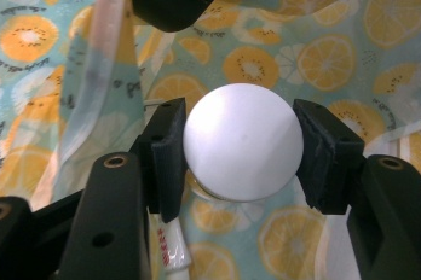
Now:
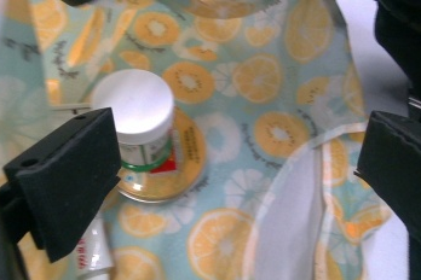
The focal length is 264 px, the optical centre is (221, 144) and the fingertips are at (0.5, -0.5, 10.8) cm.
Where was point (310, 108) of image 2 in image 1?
[389, 98]
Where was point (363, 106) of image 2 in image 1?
out of view
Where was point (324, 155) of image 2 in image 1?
[402, 149]
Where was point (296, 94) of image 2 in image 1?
[374, 83]
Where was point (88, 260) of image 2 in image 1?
[171, 257]
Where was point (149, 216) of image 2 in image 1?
[220, 213]
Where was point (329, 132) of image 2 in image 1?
[411, 125]
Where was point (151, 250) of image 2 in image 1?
[224, 245]
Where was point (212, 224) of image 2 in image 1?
[281, 222]
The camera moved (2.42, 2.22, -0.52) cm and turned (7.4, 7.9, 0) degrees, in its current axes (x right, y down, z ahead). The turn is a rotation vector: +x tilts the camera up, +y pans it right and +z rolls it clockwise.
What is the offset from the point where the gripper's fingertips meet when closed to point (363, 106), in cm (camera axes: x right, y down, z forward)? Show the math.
Same point in image 1: out of view, so can't triangulate
Estimated depth ≈ 21.7 cm
Right of the camera = (x - centre x) × depth / focal length = (363 - 221) × 21.7 / 264 = 11.7 cm
Down from the camera = (y - centre y) × depth / focal length = (106 - 144) × 21.7 / 264 = -3.1 cm
Offset = (right, down, depth) - fingertips = (11.7, -3.1, 21.7) - (0.5, -0.5, 10.8) = (11.2, -2.6, 10.9) cm
Between the fingers? no
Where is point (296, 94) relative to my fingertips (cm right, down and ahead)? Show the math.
Same point in image 1: (374, 83)
Lens distortion: small
Without the rotation = (374, 83) rotated by (-7.4, -7.9, 0) degrees = (326, 121)
Disparity in x = 326 - 296 = 30 px
Pixels from centre = 326 - 221 = 105 px
Depth = (focal length × move right - pixels from centre × move ahead) / disparity = (264 × 2.42 - 105 × (-0.52)) / 30 = (638.88 - (-54.6)) / 30 = 693.48 / 30 = 23.1 cm
Right of the camera = (x - centre x) × depth / focal length = (296 - 221) × 23.1 / 264 = 6.6 cm
Down from the camera = (y - centre y) × depth / focal length = (94 - 144) × 23.1 / 264 = -4.4 cm
Offset = (right, down, depth) - fingertips = (6.6, -4.4, 23.1) - (0.5, -0.5, 10.8) = (6.1, -3.9, 12.3) cm
Between the fingers? no
